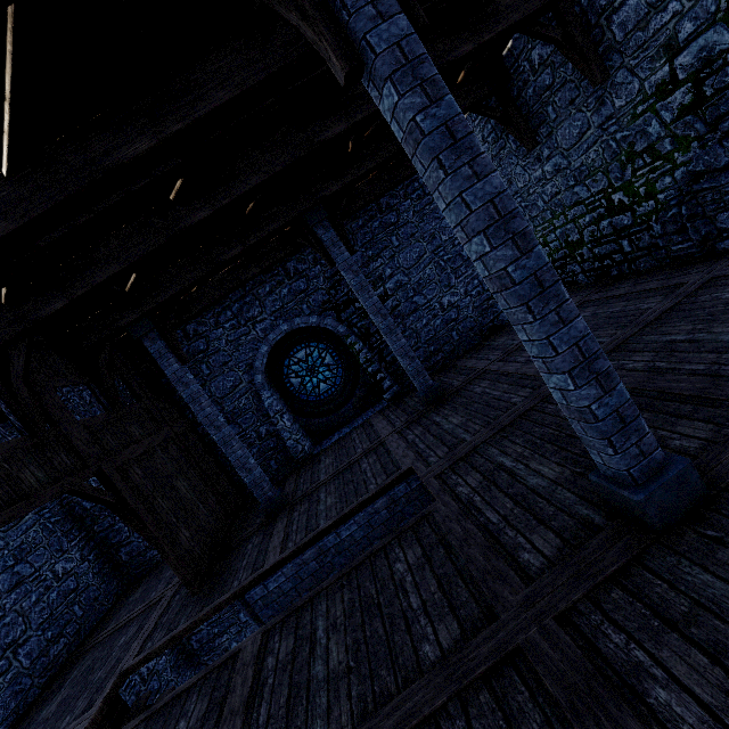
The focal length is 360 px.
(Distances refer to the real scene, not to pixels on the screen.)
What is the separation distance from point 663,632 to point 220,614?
12665mm

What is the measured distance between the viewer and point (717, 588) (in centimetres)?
230

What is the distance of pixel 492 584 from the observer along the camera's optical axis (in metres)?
3.27

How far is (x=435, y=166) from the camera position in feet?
8.52

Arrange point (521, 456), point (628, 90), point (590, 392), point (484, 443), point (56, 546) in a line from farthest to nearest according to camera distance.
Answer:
point (56, 546) > point (628, 90) > point (484, 443) > point (521, 456) > point (590, 392)

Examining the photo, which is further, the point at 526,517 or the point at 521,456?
the point at 521,456

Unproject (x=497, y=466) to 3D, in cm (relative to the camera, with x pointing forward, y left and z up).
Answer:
(496, -181, -139)

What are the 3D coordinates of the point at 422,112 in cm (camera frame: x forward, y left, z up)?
(251, -40, 174)

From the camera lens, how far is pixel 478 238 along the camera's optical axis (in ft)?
8.71

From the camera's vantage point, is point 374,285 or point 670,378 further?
point 374,285

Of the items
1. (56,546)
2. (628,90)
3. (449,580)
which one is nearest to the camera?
(449,580)

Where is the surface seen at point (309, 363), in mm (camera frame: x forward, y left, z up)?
(12453, 1887, 19)

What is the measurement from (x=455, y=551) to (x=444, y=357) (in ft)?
27.2

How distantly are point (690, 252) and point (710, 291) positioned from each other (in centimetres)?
215

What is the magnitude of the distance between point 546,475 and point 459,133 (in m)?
3.62

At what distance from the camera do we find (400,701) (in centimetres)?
283

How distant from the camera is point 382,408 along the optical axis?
11.6 m

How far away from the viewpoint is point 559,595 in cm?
282

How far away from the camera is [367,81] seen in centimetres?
270

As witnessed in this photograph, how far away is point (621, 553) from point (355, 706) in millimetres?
2504

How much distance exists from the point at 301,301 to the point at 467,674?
9895mm

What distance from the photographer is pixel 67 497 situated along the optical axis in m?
10.6

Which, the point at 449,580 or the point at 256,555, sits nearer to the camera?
the point at 449,580
